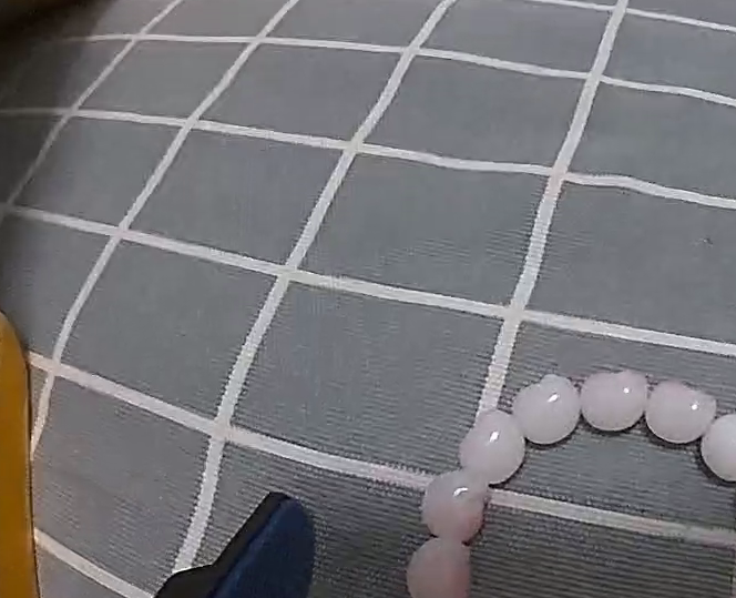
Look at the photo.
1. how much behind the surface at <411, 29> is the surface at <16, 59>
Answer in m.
Approximately 0.045 m.
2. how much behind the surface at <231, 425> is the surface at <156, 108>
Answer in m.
Approximately 0.060 m.
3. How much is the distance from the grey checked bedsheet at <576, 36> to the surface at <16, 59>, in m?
Approximately 0.210 m.
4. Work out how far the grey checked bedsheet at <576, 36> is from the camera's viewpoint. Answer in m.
Approximately 0.174 m.
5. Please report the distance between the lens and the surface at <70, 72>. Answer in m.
Approximately 0.215 m.
